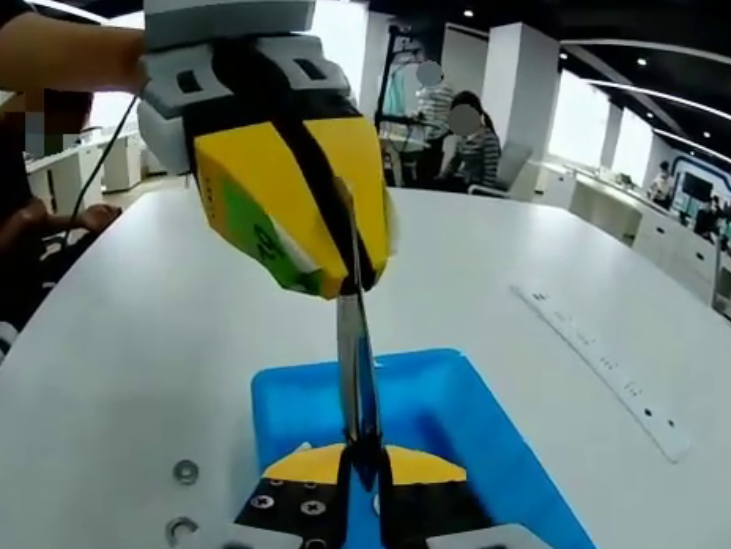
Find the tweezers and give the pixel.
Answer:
[353,362]

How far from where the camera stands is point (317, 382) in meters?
0.166

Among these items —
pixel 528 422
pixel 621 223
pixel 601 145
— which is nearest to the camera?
pixel 528 422

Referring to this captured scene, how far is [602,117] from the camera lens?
13.372 feet

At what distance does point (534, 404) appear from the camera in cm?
22.0

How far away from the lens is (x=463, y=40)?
3.635m

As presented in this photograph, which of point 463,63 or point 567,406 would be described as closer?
point 567,406

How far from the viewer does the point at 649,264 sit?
61.8cm

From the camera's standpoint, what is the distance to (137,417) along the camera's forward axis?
167 millimetres

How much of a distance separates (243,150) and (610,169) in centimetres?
634.8

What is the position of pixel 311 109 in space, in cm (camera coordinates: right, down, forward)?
(-1.6, -4.8, 8.8)

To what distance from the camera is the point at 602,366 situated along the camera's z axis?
0.265 metres

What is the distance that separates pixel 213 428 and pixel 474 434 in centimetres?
15.7

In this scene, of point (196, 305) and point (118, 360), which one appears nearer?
point (118, 360)

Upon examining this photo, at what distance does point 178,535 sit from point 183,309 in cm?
20.8

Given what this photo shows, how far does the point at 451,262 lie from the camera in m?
0.433

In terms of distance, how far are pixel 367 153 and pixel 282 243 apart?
0.035 metres

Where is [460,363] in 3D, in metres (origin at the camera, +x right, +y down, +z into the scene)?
(0.056, 0.052, 0.185)
